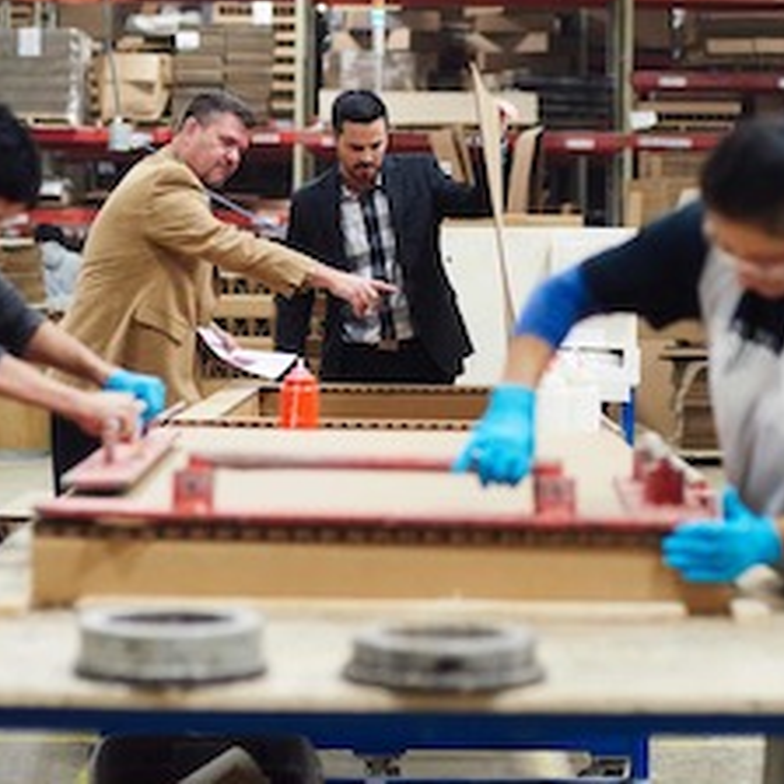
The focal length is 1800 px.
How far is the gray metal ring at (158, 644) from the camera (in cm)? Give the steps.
Edge pixels: (78, 644), (264, 644)
Real span ≈ 24.7 cm
Span in the image = 264 − 78 = 186 px
Distance from the camera = focal length × real span ÷ span in the image = 1800 × 24.7 ÷ 186 = 239.0 cm
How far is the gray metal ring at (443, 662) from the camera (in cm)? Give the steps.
Edge pixels: (345, 666), (542, 666)
Real span ≈ 26.1 cm
Span in the image = 542 − 345 = 197 px
Distance from the camera = focal length × real span ÷ span in the image = 1800 × 26.1 ÷ 197 = 238.5 cm
